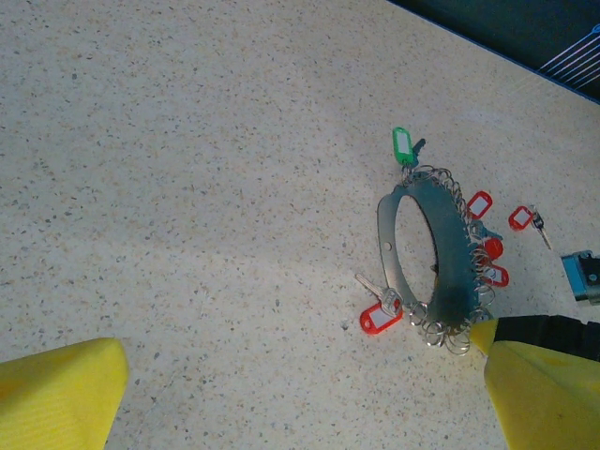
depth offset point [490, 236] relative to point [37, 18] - 14.7 centimeters
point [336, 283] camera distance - 32.0 centimeters
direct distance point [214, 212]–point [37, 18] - 20.0 centimeters
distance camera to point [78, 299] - 23.4 centimeters
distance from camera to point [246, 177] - 31.3 centimeters
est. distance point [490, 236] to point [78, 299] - 41.4 centimeters
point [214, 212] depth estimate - 29.1 centimeters
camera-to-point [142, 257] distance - 25.9 centimeters
